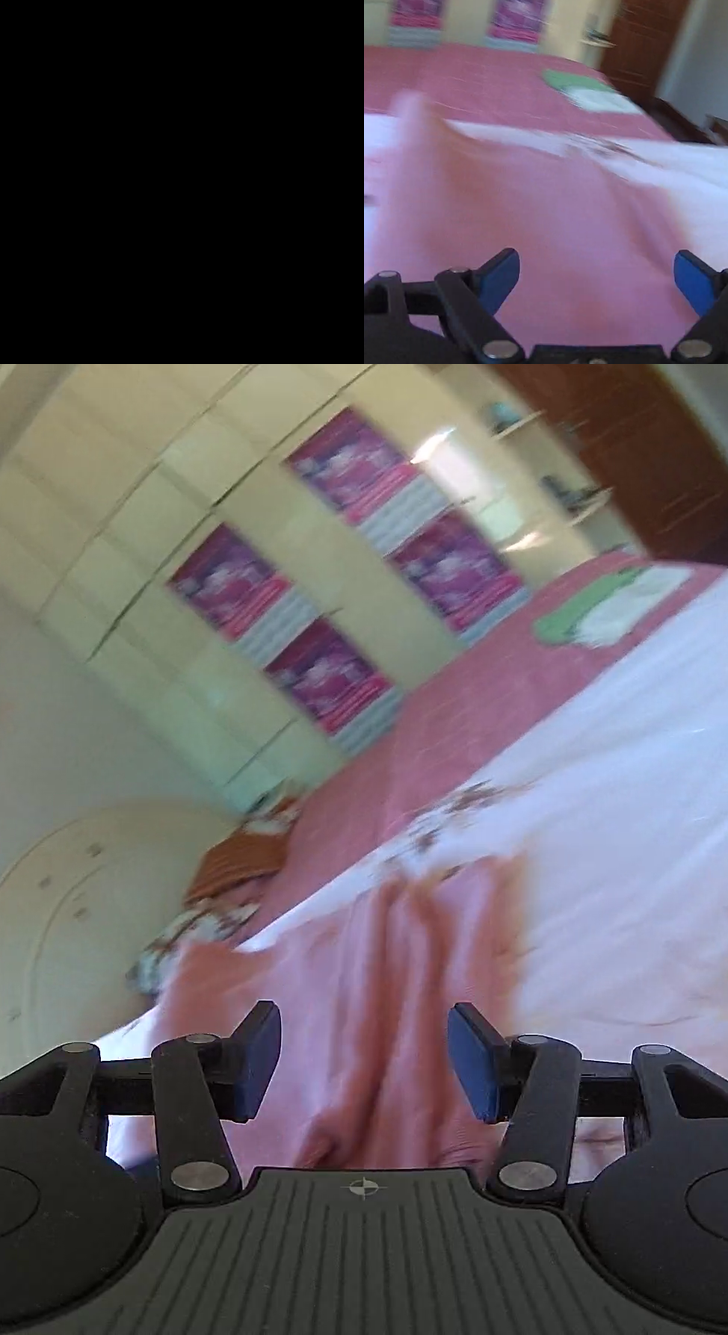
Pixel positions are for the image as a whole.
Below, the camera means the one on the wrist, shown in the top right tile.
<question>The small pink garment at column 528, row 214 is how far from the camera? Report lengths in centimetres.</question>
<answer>Around 24.0 centimetres.</answer>
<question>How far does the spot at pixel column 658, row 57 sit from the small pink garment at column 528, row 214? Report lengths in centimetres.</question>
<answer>My estimate is 335.0 centimetres.</answer>
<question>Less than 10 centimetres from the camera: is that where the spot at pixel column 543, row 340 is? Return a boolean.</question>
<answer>false</answer>
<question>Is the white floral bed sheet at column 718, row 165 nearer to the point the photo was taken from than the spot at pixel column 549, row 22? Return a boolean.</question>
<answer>true</answer>
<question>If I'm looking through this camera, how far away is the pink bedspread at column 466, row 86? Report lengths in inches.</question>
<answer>It's about 46.9 inches away.</answer>
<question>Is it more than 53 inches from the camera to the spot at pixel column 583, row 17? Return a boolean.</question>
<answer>true</answer>
